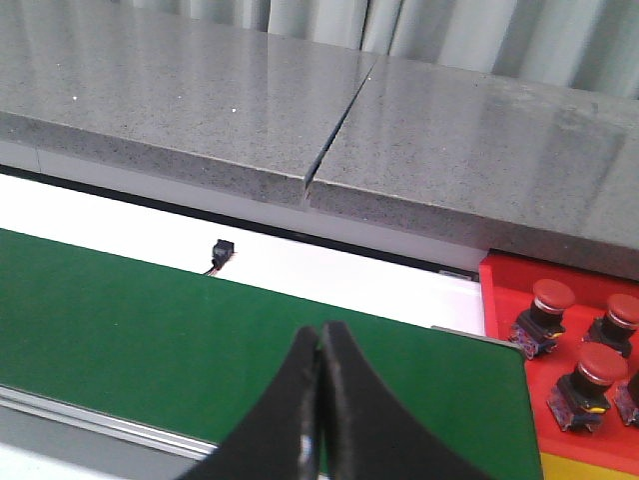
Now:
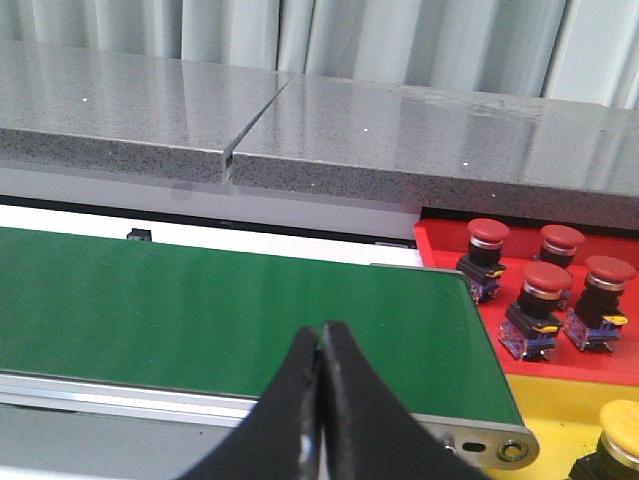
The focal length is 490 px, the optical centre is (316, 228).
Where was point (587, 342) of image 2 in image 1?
[633, 419]
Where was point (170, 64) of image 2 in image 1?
[256, 40]
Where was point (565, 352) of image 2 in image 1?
[610, 424]
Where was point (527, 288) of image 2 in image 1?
[581, 369]
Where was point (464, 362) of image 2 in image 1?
[507, 455]
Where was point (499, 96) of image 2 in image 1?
[594, 96]
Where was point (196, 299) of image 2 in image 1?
[274, 355]
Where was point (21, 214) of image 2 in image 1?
[122, 210]
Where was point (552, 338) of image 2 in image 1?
[598, 416]
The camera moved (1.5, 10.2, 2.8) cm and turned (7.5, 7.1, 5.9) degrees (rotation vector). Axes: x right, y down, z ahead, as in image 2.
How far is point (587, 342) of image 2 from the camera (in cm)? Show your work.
Match in image 1: (633, 419)
Lens distortion: small
Corrected for the turn = (633, 419) rotated by (-7.5, -7.1, -5.9) degrees = (588, 449)
Parallax in y = 449 − 342 = 107 px
Pixels from centre = 449 − 228 = 221 px
Depth = (focal length × move down − pixels from centre × move ahead) / parallax = (490 × 10.2 − 221 × 2.8) / 107 = (4998 − 618.8) / 107 = 4379.2 / 107 = 40.9 cm
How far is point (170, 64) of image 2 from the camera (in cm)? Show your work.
Match in image 1: (256, 40)
Lens distortion: small
Corrected for the turn = (256, 40) rotated by (-7.5, -7.1, -5.9) degrees = (181, 117)
Parallax in y = 117 − 64 = 53 px
Pixels from centre = 117 − 228 = -111 px
Depth = (focal length × move down − pixels from centre × move ahead) / parallax = (490 × 10.2 − (-111) × 2.8) / 53 = (4998 − (-310.8)) / 53 = 5308.8 / 53 = 100.2 cm
